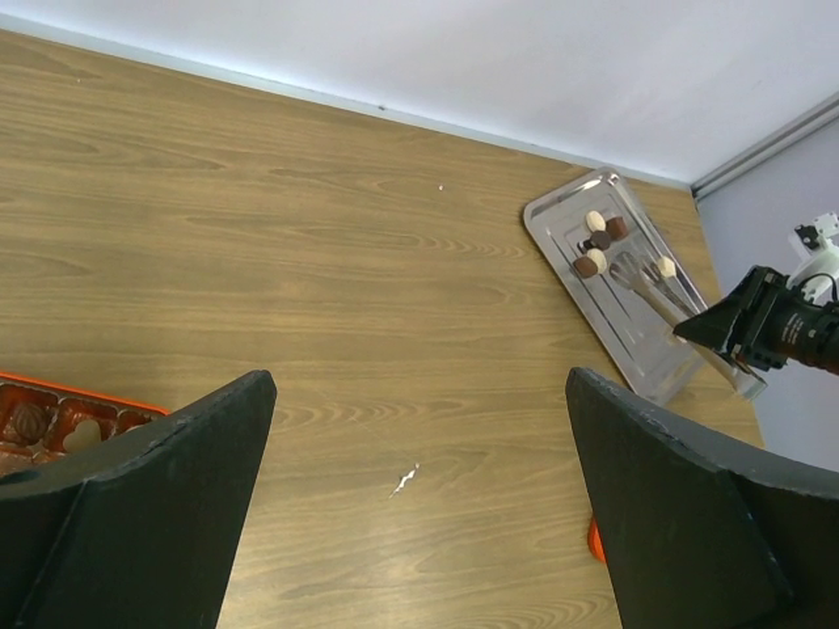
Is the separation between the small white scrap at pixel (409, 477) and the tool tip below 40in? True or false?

true

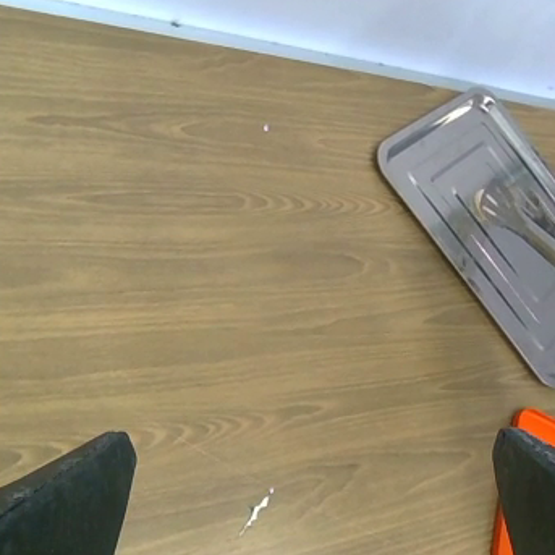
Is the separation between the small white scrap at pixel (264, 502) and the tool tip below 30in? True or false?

true

